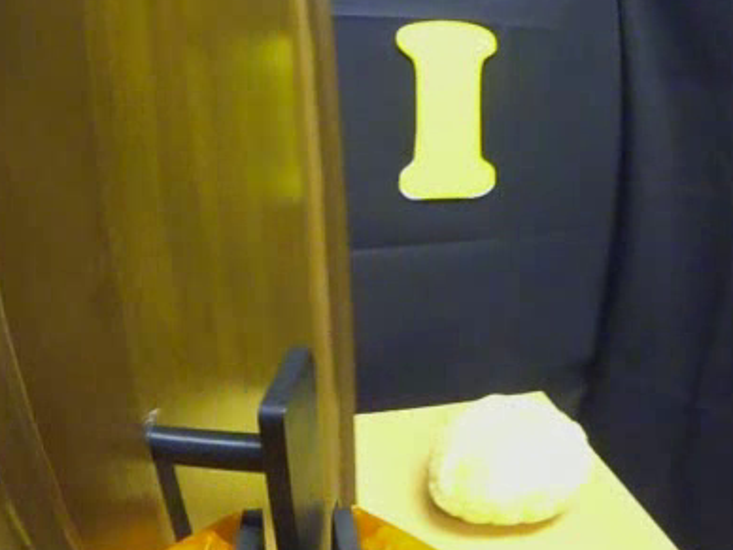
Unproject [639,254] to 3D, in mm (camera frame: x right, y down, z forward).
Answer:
(522, -38, 1074)

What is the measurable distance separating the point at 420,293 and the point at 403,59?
0.455 meters

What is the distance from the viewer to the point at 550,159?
1043mm

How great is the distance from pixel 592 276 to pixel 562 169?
0.257 metres

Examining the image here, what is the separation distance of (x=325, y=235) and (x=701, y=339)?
0.875 meters

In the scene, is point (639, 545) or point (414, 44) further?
point (414, 44)

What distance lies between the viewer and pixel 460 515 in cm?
61.3

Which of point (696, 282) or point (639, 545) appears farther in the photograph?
point (696, 282)

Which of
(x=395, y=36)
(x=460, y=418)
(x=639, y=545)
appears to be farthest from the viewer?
(x=395, y=36)

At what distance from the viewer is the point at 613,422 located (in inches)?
46.54

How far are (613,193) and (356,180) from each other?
1.679ft

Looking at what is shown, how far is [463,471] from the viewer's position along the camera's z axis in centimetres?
61.9

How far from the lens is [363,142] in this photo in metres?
0.951

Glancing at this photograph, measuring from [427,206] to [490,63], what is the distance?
299 millimetres

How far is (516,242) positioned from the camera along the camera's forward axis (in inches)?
42.63

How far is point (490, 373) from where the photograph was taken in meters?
1.172

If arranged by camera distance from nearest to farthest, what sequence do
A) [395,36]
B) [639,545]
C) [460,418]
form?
[639,545] → [460,418] → [395,36]

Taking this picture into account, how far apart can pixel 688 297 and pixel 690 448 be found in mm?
316

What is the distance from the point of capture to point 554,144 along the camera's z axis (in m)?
1.034

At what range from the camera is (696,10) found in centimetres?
81.7

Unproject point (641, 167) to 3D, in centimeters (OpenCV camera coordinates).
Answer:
(51.8, -21.6, 103.5)

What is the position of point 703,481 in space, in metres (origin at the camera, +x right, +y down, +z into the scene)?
(0.630, 0.429, 0.935)

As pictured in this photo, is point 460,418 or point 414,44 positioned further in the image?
point 414,44
